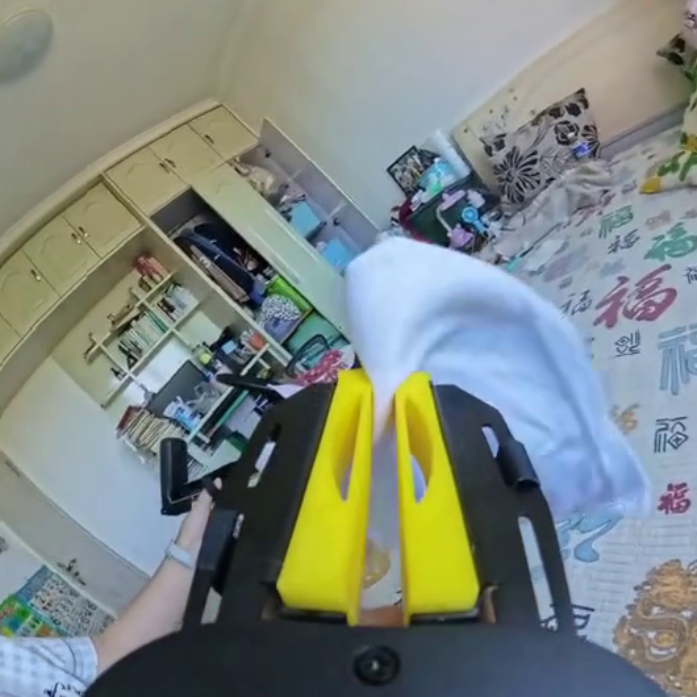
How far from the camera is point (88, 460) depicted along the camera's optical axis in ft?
8.286

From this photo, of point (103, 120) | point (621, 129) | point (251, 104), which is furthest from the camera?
point (251, 104)

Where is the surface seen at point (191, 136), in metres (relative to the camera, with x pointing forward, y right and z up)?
(2.823, -1.385, 1.844)

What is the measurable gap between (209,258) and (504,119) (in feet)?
7.490

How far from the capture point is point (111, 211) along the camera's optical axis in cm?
255.7

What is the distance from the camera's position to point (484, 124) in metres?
1.821

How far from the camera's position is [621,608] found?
0.296 meters

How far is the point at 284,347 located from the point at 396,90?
6.659ft

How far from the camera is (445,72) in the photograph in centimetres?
182.0

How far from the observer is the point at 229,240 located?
299.2 cm

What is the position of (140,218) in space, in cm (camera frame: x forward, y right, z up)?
(261.8, -164.8, 103.2)

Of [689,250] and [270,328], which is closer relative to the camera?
[689,250]

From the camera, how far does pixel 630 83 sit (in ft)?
3.881

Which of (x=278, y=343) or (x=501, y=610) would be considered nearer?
(x=501, y=610)

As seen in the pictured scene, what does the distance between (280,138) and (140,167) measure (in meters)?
1.200

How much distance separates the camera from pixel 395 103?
2169mm

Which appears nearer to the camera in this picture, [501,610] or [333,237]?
[501,610]

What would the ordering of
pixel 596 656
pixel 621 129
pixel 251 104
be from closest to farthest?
pixel 596 656 < pixel 621 129 < pixel 251 104

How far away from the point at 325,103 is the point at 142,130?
4.976ft

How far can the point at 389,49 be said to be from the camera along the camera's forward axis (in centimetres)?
189.1

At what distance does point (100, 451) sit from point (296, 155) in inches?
115.75

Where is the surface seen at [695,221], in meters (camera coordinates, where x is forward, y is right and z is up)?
(0.658, 0.870, 0.352)

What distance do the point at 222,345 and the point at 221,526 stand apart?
10.183ft
